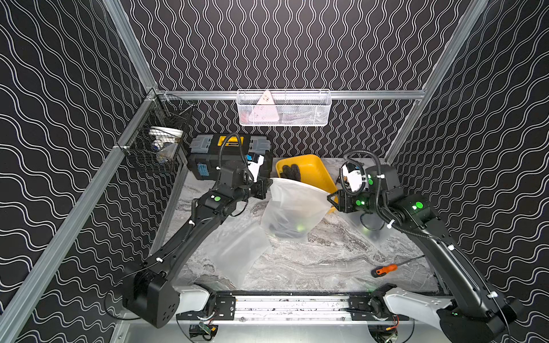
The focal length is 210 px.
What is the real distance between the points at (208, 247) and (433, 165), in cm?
101.7
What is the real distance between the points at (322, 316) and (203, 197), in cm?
59.3
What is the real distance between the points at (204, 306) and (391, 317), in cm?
63.2
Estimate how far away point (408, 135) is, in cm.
109.5
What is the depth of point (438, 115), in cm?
89.0
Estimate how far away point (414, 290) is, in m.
0.81
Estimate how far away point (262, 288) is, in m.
0.81
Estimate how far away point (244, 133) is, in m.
1.14
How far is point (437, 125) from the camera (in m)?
0.89
